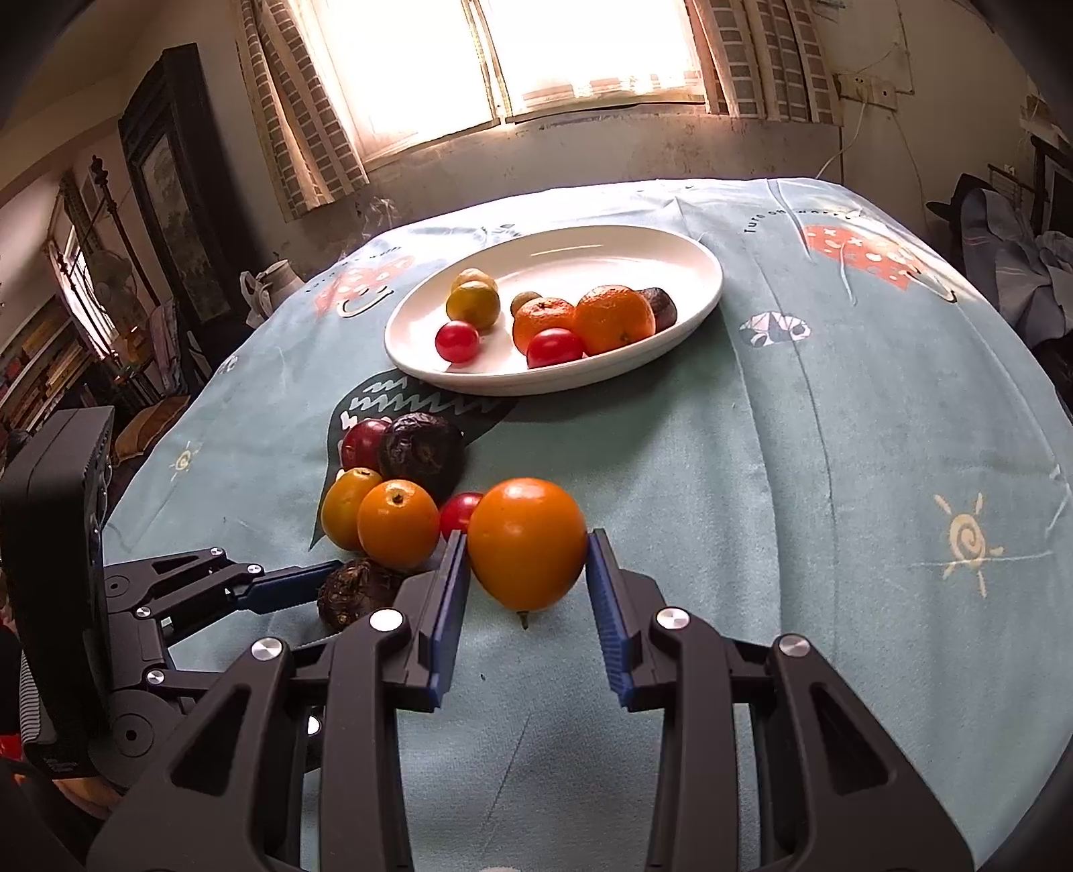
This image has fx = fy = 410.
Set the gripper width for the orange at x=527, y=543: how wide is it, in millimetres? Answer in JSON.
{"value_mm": 34}
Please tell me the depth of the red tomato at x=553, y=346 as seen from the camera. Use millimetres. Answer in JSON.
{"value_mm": 211}
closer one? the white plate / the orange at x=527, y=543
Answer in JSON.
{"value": "orange"}
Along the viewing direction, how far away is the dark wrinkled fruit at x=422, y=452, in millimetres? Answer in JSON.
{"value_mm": 197}
